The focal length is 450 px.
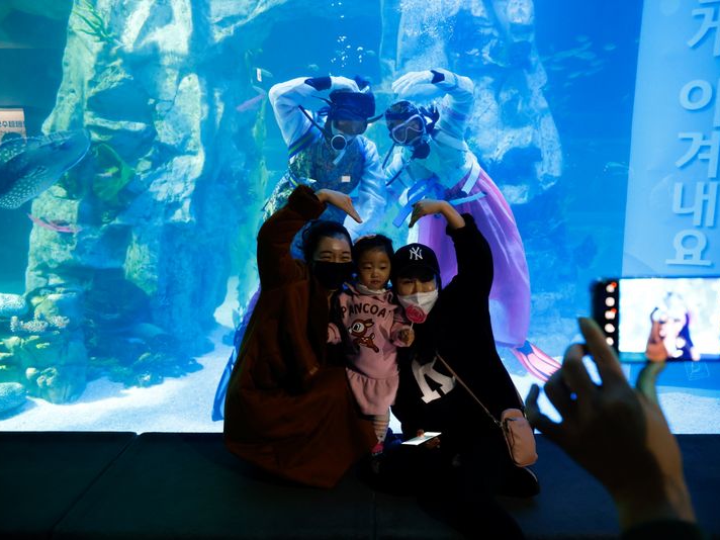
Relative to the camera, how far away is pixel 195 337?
31.5 feet

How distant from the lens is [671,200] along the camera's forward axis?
221 inches

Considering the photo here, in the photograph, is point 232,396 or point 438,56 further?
point 438,56

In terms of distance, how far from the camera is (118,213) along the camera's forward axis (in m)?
8.45

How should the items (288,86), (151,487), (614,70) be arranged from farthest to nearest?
1. (614,70)
2. (288,86)
3. (151,487)

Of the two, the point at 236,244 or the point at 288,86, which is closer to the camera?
the point at 288,86

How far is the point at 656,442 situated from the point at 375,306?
4.67ft

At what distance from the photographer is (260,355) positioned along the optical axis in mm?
1781

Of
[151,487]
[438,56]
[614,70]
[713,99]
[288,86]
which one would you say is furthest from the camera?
[614,70]

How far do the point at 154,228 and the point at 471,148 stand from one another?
20.4 ft

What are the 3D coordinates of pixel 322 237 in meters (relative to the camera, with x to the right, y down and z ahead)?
(-0.16, -0.14, 1.90)

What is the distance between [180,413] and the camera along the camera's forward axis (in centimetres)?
723

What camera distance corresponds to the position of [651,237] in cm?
563

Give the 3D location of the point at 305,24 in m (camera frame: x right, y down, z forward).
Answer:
(-1.72, -7.84, 14.51)

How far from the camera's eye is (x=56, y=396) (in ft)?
26.0

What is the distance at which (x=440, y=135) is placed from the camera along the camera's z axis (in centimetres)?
408

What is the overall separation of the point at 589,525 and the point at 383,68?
871cm

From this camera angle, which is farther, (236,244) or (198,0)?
(236,244)

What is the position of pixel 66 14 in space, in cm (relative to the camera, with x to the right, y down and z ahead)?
(-662, -577, 1045)

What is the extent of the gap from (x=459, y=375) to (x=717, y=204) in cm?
548

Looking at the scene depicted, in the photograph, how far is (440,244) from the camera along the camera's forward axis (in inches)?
161

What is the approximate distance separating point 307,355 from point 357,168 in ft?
8.71

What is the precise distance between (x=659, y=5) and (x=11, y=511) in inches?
339
